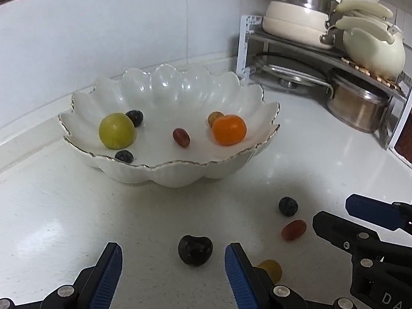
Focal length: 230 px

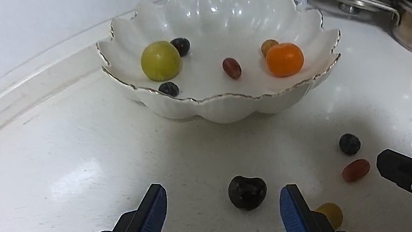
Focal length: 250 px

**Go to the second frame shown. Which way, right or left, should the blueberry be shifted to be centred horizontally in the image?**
Left.

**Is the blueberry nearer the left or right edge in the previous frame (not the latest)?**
Right.

